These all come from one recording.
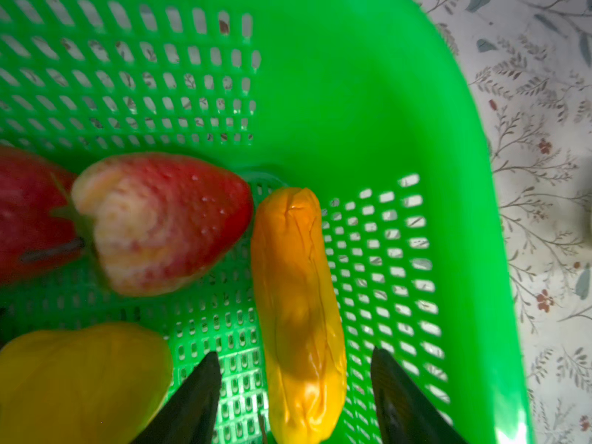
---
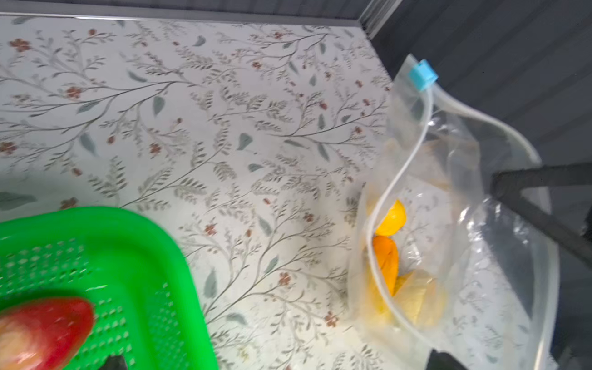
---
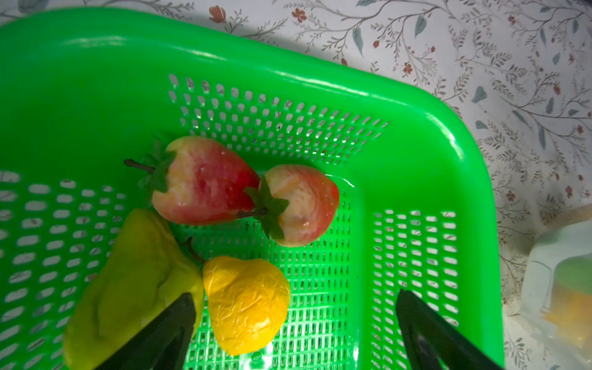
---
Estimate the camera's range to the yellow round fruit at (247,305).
Roughly 5.0 inches.
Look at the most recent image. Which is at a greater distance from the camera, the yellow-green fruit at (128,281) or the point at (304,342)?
The point at (304,342), by depth.
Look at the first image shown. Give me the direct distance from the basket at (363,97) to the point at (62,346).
approx 5.6 inches
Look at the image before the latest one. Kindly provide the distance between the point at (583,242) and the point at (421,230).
Somewhere around 13.5 inches.
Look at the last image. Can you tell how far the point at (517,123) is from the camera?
The camera is 11.6 inches from the point at (517,123).
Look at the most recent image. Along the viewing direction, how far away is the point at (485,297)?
I'd estimate 5.0 inches.
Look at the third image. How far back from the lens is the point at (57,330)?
Looks like 4.3 inches.
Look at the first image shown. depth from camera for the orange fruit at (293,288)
About 4.5 inches from the camera.
